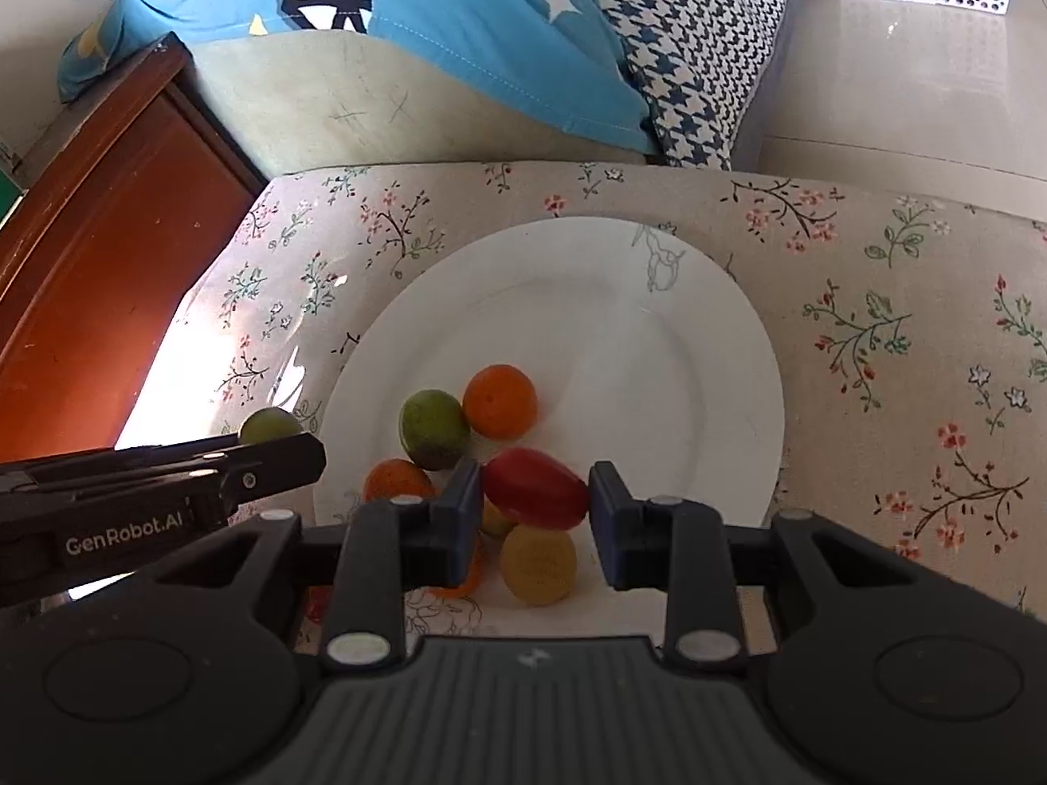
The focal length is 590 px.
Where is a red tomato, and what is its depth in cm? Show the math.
Location: (533, 491)
Endpoints: (514, 521), (554, 460)
Apparent span = sqrt((554 - 514)**2 + (521 - 460)**2) = 73 px
True span ~ 1.7 cm
Distance = focal length * true span / apparent span = 590 * 1.7 / 73 = 13.7 cm
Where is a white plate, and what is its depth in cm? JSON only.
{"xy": [648, 358], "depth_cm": 23.6}
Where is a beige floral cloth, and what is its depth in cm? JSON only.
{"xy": [962, 405], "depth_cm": 17.9}
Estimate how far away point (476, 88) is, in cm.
29.6
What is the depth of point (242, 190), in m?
0.450
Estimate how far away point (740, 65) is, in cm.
53.0
